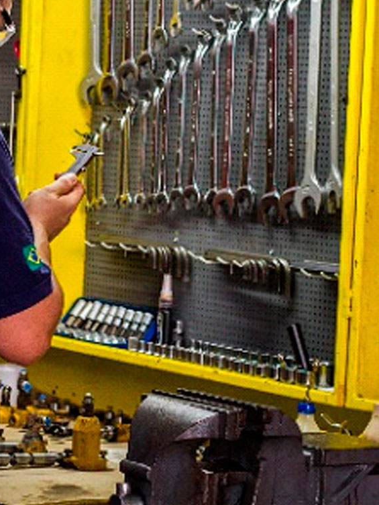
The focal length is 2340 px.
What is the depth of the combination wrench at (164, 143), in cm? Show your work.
Opposite edges: (169, 58), (161, 210)
Actual span across the line of sight ≈ 38.6 cm
Apparent span = √((169 − 161)² + (210 − 58)²) = 152 px
Distance from the camera = focal length × actual span ÷ apparent span = 2340 × 38.6 ÷ 152 = 594.2 cm
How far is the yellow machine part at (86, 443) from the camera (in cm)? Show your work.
Opposite edges: (88, 416), (88, 471)
Actual span across the line of sight ≈ 11.6 cm
Apparent span = 471 − 416 = 55 px
Distance from the camera = focal length × actual span ÷ apparent span = 2340 × 11.6 ÷ 55 = 493.5 cm
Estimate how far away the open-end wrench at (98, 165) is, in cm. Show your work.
Opposite edges: (102, 116), (96, 207)
Actual span across the line of sight ≈ 24.3 cm
Apparent span = √((102 − 96)² + (207 − 116)²) = 91 px
Distance from the camera = focal length × actual span ÷ apparent span = 2340 × 24.3 ÷ 91 = 624.9 cm
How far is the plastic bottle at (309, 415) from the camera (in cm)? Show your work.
Opposite edges: (301, 401), (311, 434)
Actual span across the line of sight ≈ 7.0 cm
Apparent span = √((311 − 301)² + (434 − 401)²) = 34 px
Distance from the camera = focal length × actual span ÷ apparent span = 2340 × 7.0 ÷ 34 = 481.8 cm
